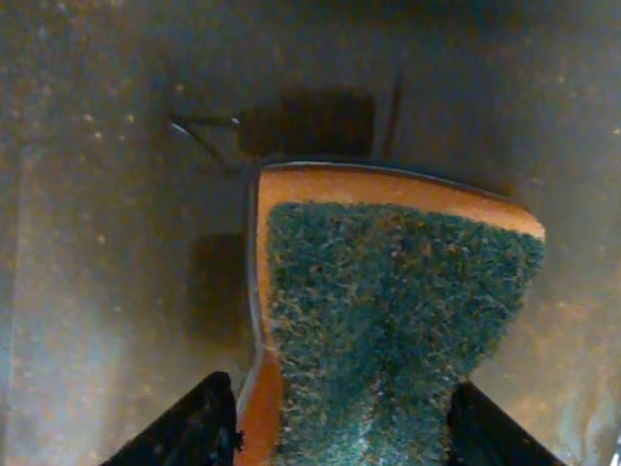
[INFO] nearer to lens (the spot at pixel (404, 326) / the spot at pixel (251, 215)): The spot at pixel (404, 326).
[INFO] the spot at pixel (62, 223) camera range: 10 cm.
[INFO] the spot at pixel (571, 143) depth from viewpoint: 10 cm.
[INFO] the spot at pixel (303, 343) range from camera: 8 cm.
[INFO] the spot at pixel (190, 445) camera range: 7 cm.
